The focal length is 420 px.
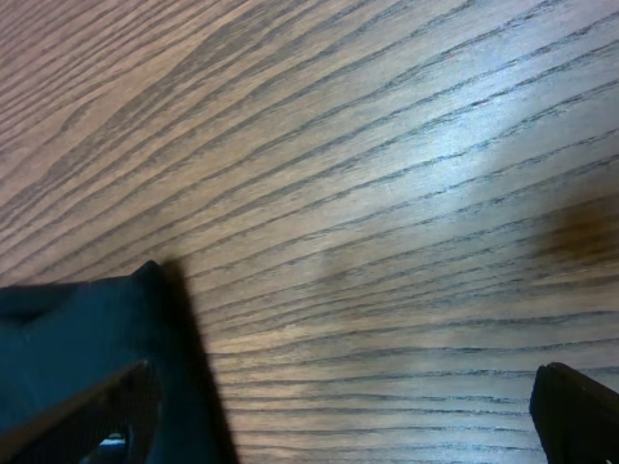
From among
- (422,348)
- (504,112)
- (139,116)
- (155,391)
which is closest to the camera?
(155,391)

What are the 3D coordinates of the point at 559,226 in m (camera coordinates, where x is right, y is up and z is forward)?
(0.076, 0.002, 0.121)

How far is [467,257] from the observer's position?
13.4 cm

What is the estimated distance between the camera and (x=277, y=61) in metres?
0.155

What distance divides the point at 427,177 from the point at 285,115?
5.8 cm

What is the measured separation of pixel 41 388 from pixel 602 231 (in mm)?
266

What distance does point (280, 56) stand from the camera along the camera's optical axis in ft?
0.505

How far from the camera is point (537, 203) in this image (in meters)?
0.123

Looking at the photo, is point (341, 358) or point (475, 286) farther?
point (341, 358)

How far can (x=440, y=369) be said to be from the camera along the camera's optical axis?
144 mm

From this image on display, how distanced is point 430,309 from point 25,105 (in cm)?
21.8

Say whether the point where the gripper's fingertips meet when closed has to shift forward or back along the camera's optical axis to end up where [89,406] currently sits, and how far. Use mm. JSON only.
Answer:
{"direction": "back", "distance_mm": 20}

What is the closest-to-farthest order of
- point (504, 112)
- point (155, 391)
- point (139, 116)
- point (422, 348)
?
point (155, 391) → point (504, 112) → point (422, 348) → point (139, 116)

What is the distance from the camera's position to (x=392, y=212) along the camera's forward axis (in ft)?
0.471

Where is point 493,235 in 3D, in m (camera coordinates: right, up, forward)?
(0.059, -0.001, 0.130)

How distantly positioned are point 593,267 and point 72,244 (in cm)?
22.7

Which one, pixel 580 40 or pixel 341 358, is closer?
pixel 580 40

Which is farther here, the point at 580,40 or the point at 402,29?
the point at 402,29

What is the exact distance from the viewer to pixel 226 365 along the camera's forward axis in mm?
187

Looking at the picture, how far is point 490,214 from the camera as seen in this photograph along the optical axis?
0.424 ft

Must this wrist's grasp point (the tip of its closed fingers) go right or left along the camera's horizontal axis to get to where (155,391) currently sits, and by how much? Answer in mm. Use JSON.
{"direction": "left", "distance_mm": 43}

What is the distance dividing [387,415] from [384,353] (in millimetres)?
25

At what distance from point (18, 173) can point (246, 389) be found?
0.540 feet

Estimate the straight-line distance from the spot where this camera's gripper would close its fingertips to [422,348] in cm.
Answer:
6.1

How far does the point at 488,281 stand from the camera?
0.435 ft

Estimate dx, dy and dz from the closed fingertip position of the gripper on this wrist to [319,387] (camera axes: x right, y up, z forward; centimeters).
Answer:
(-0.4, -2.8, 7.3)

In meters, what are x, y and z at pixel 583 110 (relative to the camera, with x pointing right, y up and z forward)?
(0.079, 0.035, 0.114)
